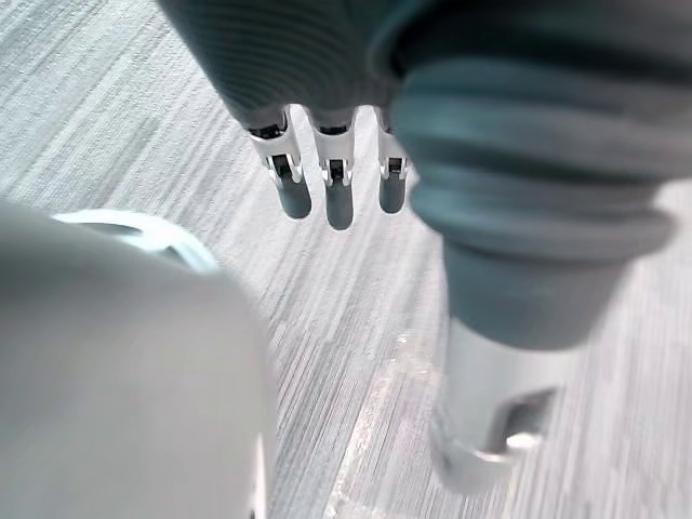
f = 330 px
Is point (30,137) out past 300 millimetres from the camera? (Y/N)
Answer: Y
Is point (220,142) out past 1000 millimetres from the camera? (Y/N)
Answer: N
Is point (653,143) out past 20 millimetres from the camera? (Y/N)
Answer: Y
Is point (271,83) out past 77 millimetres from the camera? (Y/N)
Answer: N
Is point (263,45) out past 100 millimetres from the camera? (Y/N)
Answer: N
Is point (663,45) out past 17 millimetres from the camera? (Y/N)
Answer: Y
